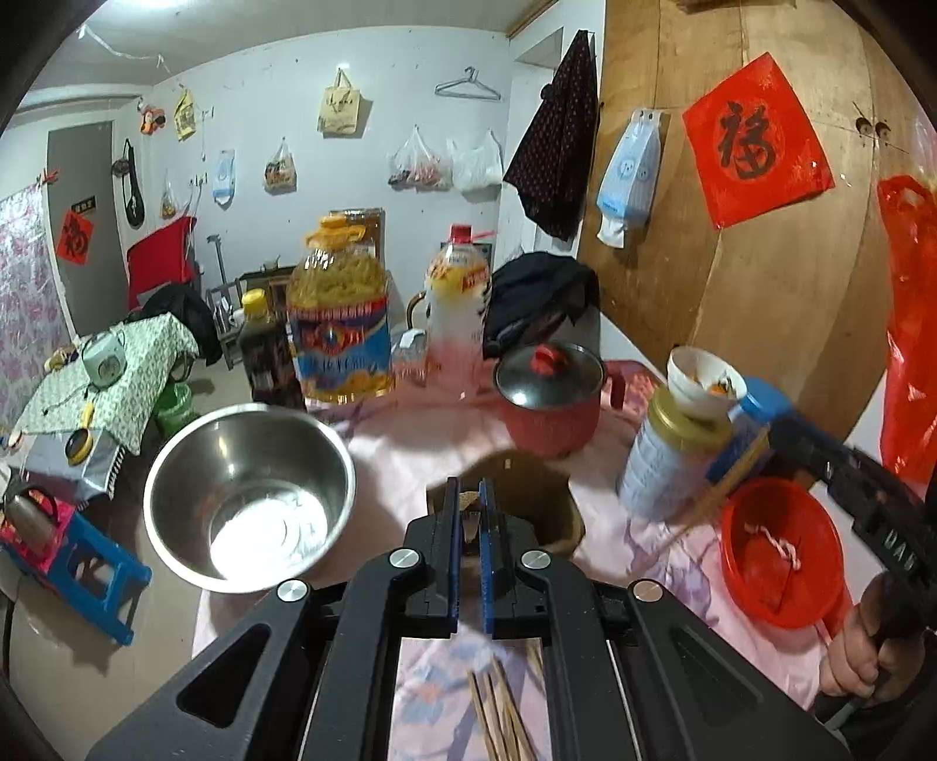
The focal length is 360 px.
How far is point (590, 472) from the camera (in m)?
0.547
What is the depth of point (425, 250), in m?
2.397
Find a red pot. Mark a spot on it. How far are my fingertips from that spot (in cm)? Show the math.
Where the fingertips would meet: at (469, 492), depth ≈ 13.1 cm
Red pot: at (551, 384), depth ≈ 49.8 cm
Ahead = object depth - fingertip depth = 49.8 - 13.1 = 36.7 cm
Right of the fingertips ≈ 11.4 cm
Down from the fingertips ≈ -5.4 cm
Total distance = sqrt(ahead^2 + right^2 + down^2) = sqrt(36.7^2 + 11.4^2 + (-5.4)^2) = 38.8 cm
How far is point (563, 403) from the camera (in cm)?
47.5
